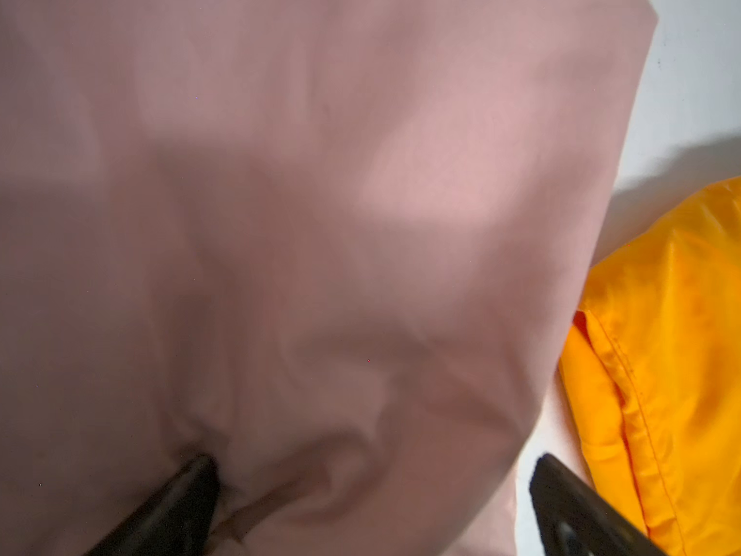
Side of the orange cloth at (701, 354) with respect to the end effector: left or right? Should be right.
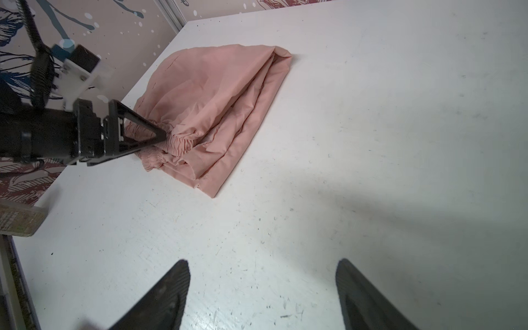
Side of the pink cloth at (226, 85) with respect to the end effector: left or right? Should be left.
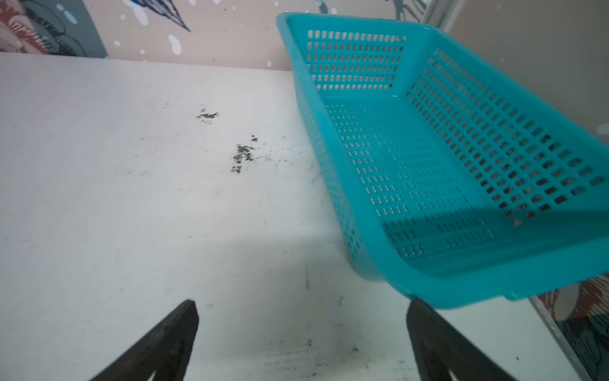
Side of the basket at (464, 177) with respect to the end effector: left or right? Should be right.
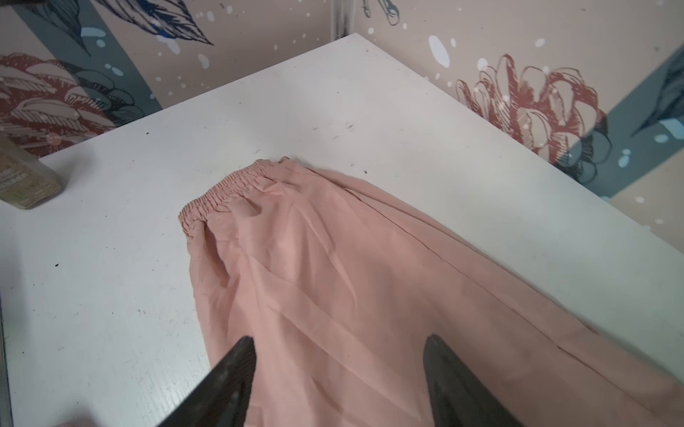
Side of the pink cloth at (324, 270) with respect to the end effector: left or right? Should be left.
